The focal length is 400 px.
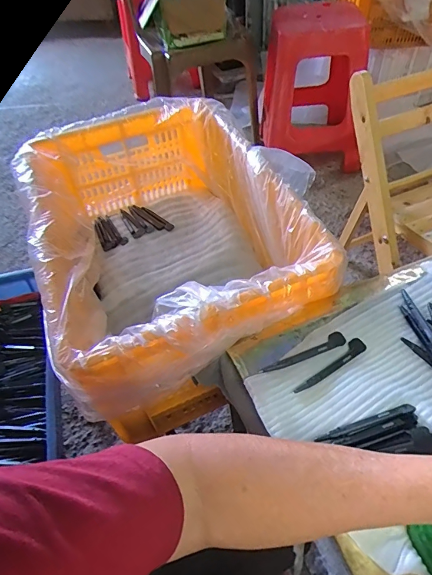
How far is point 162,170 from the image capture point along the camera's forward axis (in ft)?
2.567

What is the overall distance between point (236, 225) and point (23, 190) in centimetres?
33.9

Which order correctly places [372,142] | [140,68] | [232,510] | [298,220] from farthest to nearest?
[140,68]
[372,142]
[298,220]
[232,510]

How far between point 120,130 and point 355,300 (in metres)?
0.479

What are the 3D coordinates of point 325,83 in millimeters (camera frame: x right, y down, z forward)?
(393, -736, 1453)

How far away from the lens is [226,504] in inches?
10.51

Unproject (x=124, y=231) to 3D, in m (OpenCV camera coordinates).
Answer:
(-0.173, -0.105, 0.763)

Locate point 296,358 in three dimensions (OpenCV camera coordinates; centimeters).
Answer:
(8.5, 7.5, 42.6)

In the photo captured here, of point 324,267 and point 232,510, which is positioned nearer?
point 232,510

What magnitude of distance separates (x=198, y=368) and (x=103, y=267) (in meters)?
0.337

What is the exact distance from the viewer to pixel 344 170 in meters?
1.449

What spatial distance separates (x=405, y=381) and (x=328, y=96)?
4.531 ft

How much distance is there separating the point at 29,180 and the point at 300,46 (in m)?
0.871

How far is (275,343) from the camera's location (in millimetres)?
445

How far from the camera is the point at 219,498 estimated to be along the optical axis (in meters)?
0.266

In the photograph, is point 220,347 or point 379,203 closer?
point 220,347

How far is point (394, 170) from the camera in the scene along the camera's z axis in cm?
141.5

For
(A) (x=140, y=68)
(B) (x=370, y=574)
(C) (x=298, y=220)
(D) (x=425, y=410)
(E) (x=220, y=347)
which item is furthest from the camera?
(A) (x=140, y=68)

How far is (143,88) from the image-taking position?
1623 mm

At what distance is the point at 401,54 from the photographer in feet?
4.595

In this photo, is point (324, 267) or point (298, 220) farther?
point (298, 220)

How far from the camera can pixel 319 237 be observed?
0.500 metres

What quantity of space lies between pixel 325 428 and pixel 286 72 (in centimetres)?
111.2
